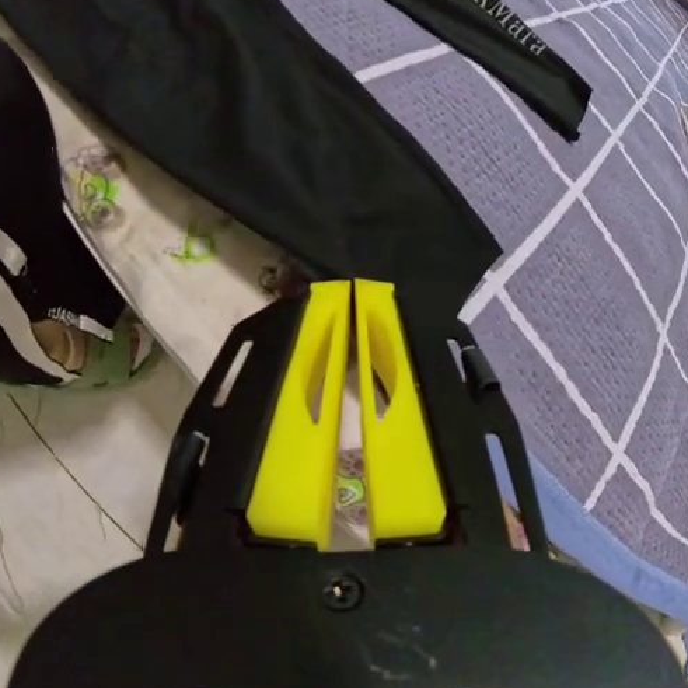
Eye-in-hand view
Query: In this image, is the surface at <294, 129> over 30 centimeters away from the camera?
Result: no
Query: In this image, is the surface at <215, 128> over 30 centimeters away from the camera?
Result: no
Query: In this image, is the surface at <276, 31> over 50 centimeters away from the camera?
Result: no
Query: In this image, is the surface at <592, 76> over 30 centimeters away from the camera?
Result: yes
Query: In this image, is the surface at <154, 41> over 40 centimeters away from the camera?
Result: no
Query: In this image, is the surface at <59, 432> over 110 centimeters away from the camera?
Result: no
